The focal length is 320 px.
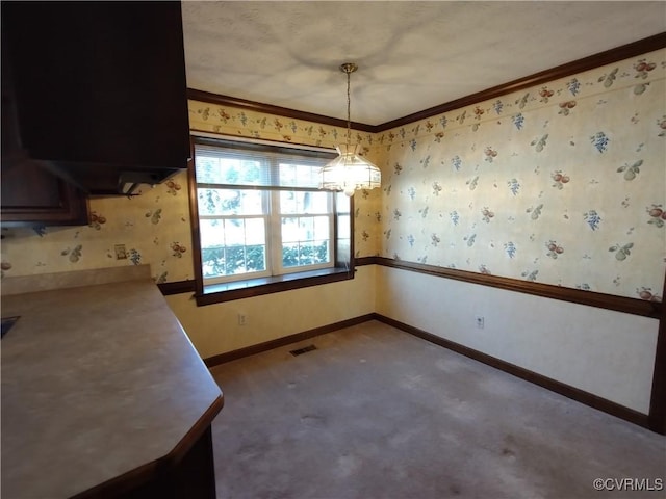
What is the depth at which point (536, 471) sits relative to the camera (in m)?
1.75

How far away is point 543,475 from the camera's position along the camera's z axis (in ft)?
5.67

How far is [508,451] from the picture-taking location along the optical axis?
1.90 metres

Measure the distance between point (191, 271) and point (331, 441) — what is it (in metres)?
1.76

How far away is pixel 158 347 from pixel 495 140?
289 cm

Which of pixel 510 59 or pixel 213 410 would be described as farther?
pixel 510 59

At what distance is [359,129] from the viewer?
3.77 m

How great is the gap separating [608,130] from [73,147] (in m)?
2.88

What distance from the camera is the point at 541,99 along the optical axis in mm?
2457

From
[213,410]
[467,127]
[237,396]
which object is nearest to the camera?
[213,410]

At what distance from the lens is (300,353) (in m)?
3.21

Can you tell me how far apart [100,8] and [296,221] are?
2.80m

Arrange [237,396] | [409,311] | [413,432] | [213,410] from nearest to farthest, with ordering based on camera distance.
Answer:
[213,410]
[413,432]
[237,396]
[409,311]

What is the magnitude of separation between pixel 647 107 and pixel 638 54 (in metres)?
0.34

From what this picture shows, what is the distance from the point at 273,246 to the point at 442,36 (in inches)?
91.7

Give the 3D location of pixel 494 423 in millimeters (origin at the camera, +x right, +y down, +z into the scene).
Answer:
(1078, 1162, 2145)

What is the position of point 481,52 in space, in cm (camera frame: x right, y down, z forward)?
(96, -128, 208)

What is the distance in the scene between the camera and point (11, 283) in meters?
2.04

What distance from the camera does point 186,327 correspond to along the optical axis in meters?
2.82

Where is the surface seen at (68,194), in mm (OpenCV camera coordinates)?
(-1546, -319, 1878)

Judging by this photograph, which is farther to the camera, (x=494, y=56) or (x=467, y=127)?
(x=467, y=127)

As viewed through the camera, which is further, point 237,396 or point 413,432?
point 237,396

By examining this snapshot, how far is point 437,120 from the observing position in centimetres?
321
